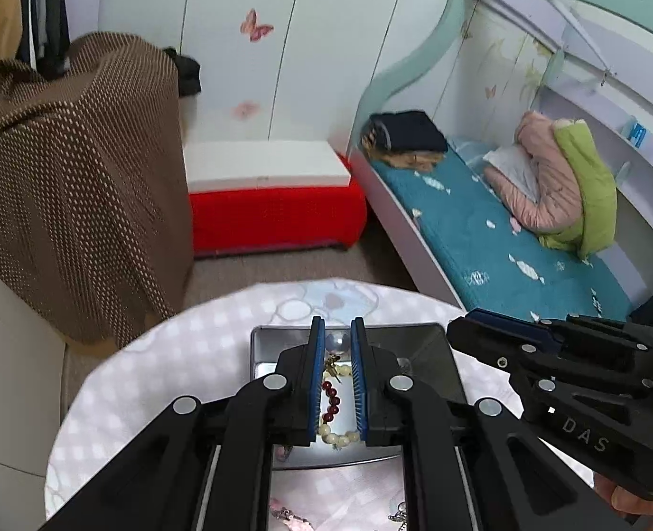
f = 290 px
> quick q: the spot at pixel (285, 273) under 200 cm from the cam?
Yes.
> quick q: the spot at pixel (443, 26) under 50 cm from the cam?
No.
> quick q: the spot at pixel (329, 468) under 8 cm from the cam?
No.
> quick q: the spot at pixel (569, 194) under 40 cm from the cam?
No.
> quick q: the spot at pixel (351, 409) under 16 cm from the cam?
No.
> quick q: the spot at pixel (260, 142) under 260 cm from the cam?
Yes.
